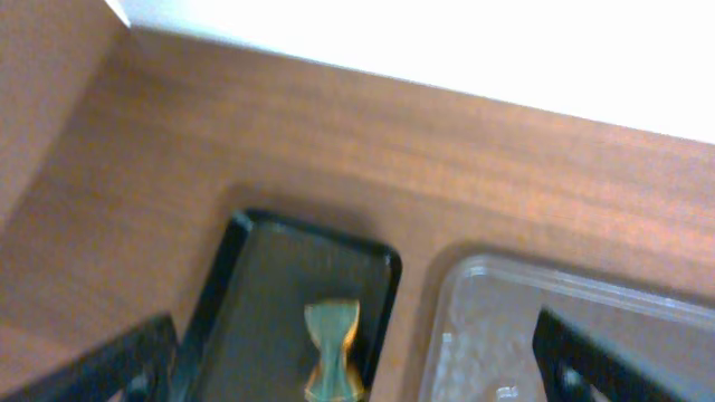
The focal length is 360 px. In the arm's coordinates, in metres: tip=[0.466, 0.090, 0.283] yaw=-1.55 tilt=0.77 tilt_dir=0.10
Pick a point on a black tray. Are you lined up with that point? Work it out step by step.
Black tray: at (268, 280)
Going straight down, the gripper lands at: (379, 320)
Error right in the picture: about -0.121 m
Error up in the picture: about 0.041 m
Picture right, in the arm's axes = (cos(yaw), sin(yaw)) = (cos(-1.55), sin(-1.55)) = (0.021, -1.000)
Picture up, in the arm's axes = (-sin(yaw), cos(yaw)) = (1.000, 0.021)
Move = error right * picture right + error up * picture up = -0.121 * (0.021, -1.000) + 0.041 * (1.000, 0.021) = (0.038, 0.122) m
Target = tip + move = (0.466, 0.090) + (0.038, 0.122) = (0.504, 0.212) m
Length of the move = sqrt(0.038^2 + 0.122^2) = 0.128 m
Lined up (within 0.02 m)? 0.128 >= 0.02, so no
